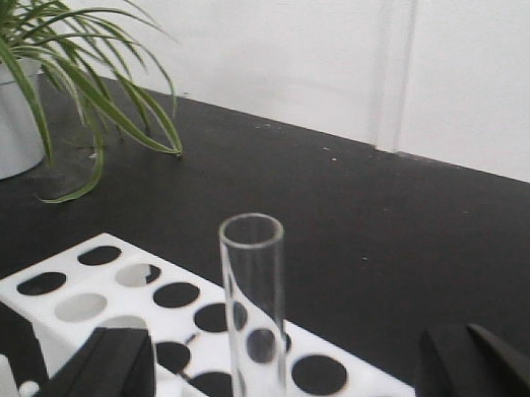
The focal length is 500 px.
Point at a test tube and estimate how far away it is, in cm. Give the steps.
Position in the image: (251, 238)
Edge pixels: (228, 336), (284, 335)
Size in pixels = √((284 − 228)² + (336 − 335)²) = 56 px
Real size ≈ 1.7 cm
Depth = focal length × real size / size in pixels = 500 × 1.7 / 56 = 15.2 cm
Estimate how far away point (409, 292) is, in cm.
41.7
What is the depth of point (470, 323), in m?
0.385
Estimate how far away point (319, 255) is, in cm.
46.5
